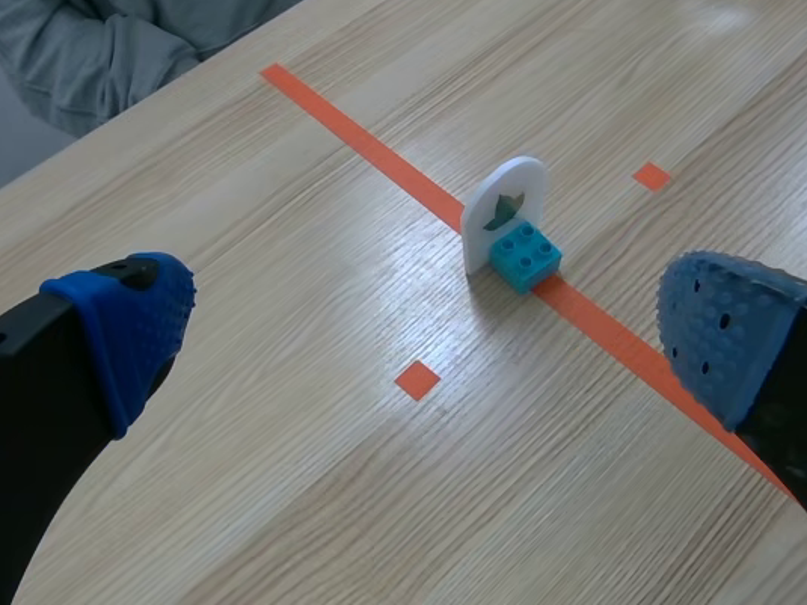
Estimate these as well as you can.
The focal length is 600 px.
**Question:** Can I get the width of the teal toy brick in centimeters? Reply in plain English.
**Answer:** Around 3.6 cm across.

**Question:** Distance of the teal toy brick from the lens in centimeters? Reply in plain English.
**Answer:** Roughly 36.7 cm from the viewpoint.

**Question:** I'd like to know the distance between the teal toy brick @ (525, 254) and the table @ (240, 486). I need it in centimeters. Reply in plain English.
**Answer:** Roughly 21.8 cm.

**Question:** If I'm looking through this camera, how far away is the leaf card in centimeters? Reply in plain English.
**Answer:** About 34.9 cm from the camera.

